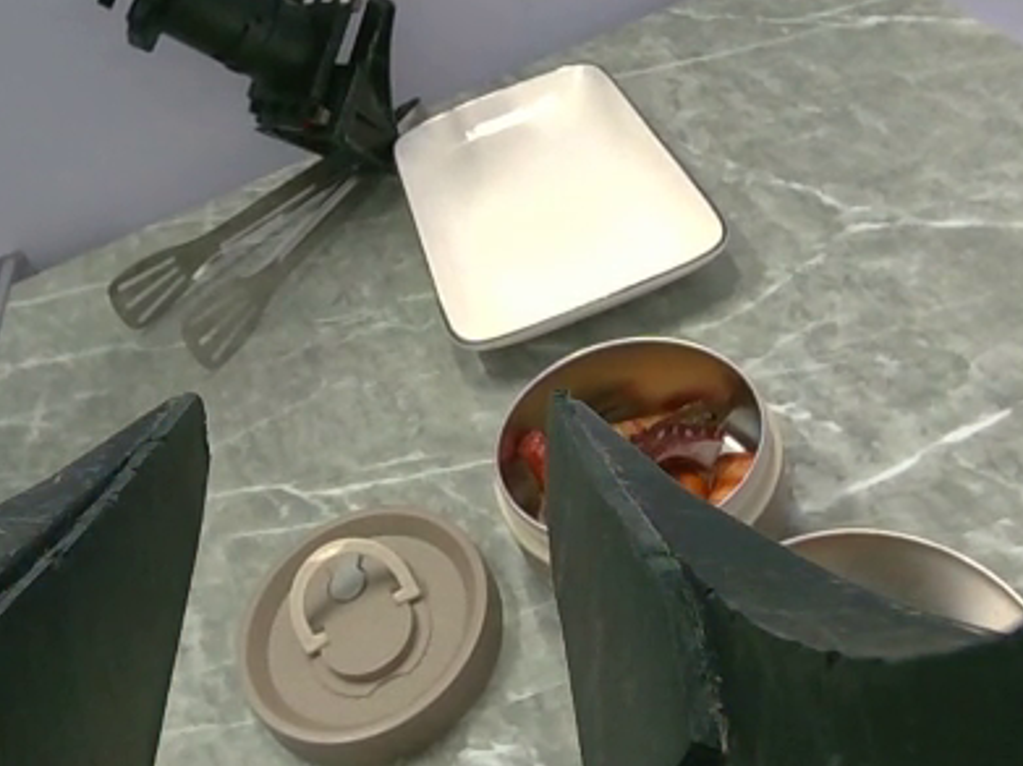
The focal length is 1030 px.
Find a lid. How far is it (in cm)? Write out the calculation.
Position in the image: (372, 633)
Endpoints: (275, 735), (469, 541)
Span in pixels = sqrt((469 - 275)^2 + (735 - 541)^2) = 274 px
True span: about 11.1 cm
Depth = focal length * true span / span in pixels = 1030 * 11.1 / 274 = 41.7 cm
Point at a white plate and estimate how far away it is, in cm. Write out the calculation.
Position in the image: (553, 205)
Endpoints: (424, 247), (670, 156)
Span in pixels = sqrt((670 - 424)^2 + (247 - 156)^2) = 262 px
True span: about 15.1 cm
Depth = focal length * true span / span in pixels = 1030 * 15.1 / 262 = 59.4 cm
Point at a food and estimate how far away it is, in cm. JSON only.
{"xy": [686, 437], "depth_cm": 41.6}
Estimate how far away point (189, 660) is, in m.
0.47
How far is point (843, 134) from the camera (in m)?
0.60
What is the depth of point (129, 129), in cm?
82.4
